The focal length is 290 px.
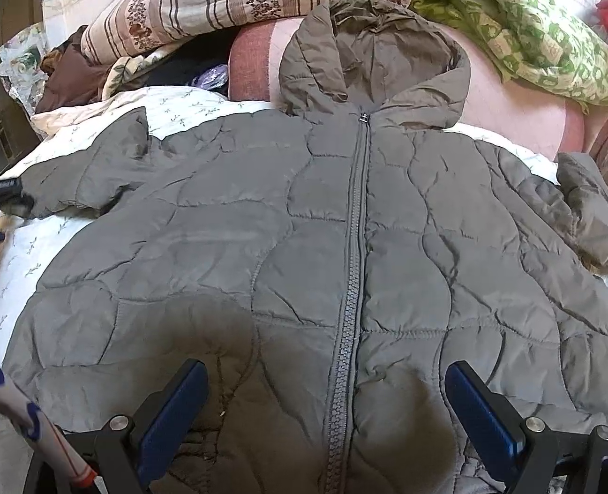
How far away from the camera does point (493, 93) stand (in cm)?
40.2

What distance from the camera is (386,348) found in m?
0.135

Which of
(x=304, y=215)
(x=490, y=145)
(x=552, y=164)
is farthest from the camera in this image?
(x=552, y=164)

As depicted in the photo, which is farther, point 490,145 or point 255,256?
point 490,145

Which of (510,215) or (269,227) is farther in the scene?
(510,215)

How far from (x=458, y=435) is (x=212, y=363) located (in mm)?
121

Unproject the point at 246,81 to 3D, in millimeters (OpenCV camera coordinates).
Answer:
(-116, -326, 490)

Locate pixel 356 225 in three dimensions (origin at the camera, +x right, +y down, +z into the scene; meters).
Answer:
(0.039, -0.016, 0.212)

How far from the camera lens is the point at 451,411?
0.107m

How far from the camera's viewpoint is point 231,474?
8.2 centimetres

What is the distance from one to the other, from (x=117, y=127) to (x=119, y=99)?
14.84 inches

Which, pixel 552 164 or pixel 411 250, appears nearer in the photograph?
pixel 411 250

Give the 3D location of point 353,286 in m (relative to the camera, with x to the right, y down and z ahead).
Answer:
(0.029, 0.023, 0.165)

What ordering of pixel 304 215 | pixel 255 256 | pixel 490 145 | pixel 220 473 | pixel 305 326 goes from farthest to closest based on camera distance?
pixel 490 145, pixel 304 215, pixel 255 256, pixel 305 326, pixel 220 473

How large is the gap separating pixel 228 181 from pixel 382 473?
0.789 feet

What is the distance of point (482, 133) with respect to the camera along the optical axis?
42.4 centimetres

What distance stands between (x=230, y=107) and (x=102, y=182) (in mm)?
287

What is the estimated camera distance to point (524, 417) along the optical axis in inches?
3.63

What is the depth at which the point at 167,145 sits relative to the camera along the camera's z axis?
1.055 feet

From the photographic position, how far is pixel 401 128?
32.9 centimetres

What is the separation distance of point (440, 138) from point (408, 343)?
0.961 feet

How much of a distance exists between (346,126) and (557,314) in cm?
30.0

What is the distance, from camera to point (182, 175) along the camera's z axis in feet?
0.845
